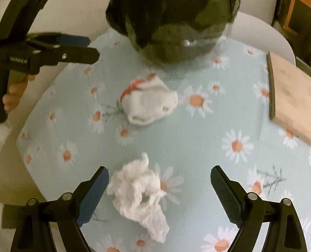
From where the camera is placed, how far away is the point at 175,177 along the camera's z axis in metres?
0.184

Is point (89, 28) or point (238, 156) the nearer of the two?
point (238, 156)

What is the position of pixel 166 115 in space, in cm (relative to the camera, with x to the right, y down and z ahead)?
(1.9, -1.7, 22.9)

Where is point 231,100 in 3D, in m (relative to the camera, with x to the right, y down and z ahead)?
(0.138, -0.047, 0.223)

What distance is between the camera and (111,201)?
180mm

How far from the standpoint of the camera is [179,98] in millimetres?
240

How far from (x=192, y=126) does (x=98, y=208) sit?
198 millimetres

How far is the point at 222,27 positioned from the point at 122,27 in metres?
0.176

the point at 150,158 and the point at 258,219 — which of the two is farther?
the point at 150,158

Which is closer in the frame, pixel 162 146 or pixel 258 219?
pixel 258 219

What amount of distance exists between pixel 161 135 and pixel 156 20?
0.174 m

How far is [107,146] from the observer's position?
0.724ft

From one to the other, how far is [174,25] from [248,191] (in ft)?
0.850

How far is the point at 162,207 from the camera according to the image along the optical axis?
0.167 m

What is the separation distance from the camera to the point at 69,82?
1.077ft

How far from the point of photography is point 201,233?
0.141 m

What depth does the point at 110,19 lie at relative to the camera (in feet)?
0.657
